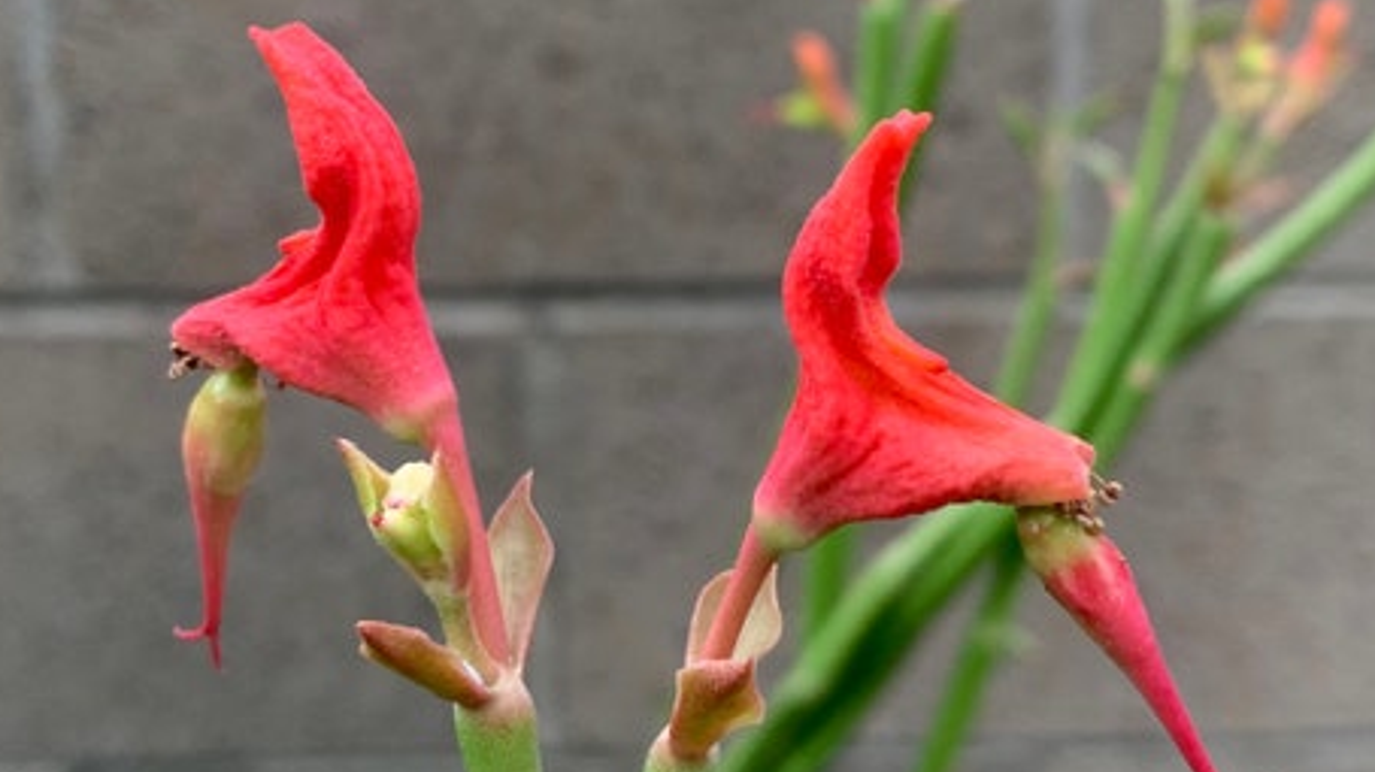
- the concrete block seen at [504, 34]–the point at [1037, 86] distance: 0.219 m
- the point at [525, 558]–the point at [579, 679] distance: 0.632 m
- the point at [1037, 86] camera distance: 1.154 m
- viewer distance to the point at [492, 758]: 0.557 m
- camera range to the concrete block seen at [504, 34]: 1.135 m
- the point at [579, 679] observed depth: 1.206 m
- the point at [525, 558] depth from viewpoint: 0.584 m
